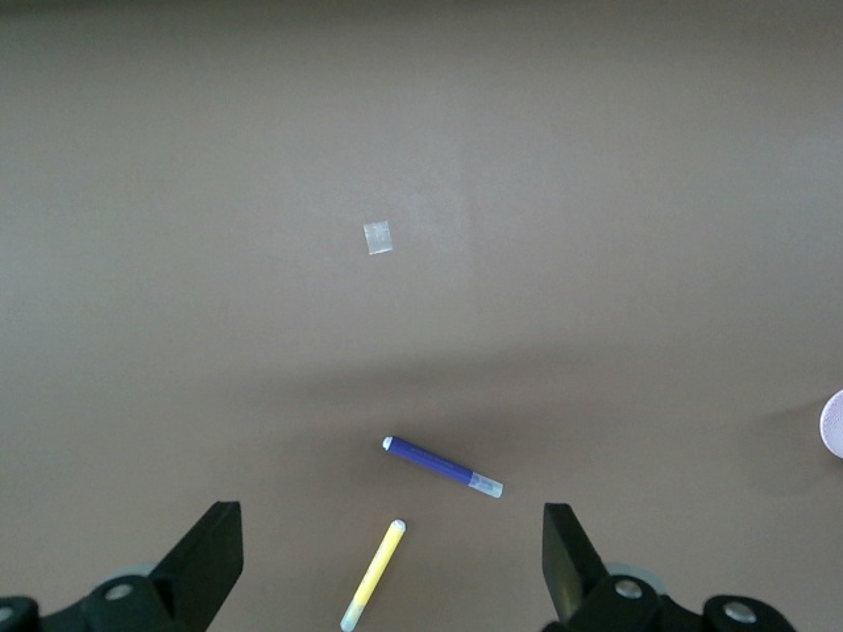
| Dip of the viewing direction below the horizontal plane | 85 degrees |
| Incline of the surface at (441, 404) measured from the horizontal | 0 degrees |
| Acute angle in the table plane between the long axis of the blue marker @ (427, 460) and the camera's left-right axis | 26 degrees |
